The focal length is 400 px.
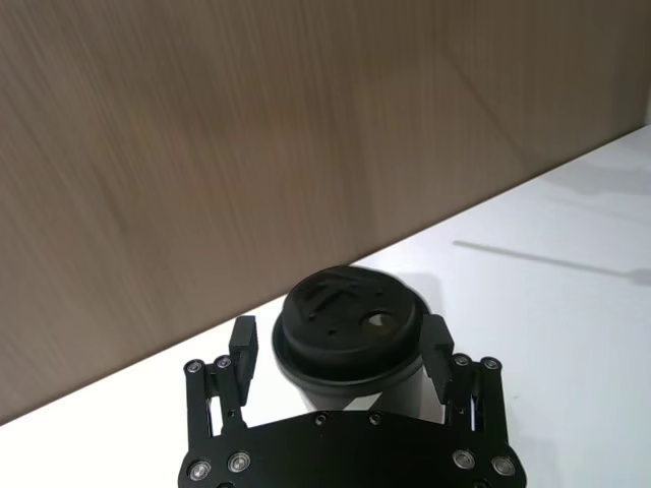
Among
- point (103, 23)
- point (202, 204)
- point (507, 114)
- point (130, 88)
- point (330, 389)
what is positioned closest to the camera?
point (330, 389)

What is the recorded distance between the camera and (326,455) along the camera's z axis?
0.391 ft

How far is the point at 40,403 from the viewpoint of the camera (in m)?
0.344

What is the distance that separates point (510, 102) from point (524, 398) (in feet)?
1.188

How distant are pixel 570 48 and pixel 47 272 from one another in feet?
2.021

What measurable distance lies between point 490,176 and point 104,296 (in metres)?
0.459

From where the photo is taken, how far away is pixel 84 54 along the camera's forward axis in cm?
27.3

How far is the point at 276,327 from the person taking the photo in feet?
0.713

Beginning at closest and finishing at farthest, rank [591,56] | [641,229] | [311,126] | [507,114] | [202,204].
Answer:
[202,204] → [311,126] → [641,229] → [507,114] → [591,56]

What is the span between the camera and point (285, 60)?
0.340 meters

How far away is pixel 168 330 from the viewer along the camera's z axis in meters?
0.379

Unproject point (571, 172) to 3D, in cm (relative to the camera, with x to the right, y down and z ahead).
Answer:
(34.1, -10.3, 54.9)

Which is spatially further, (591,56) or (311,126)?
(591,56)

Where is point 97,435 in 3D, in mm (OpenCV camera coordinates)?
(-177, 148, 309)

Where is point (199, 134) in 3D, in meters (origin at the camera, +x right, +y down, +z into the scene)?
(-0.103, -0.092, 0.329)

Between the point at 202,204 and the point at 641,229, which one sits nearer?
the point at 202,204

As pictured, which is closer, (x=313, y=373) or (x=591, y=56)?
(x=313, y=373)

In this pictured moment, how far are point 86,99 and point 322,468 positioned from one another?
0.292 metres

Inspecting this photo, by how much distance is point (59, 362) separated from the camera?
34.0 cm

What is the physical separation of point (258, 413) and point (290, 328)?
135mm

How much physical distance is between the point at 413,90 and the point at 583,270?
0.240 m

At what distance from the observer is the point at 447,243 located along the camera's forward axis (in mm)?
449

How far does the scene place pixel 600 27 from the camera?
0.505 meters
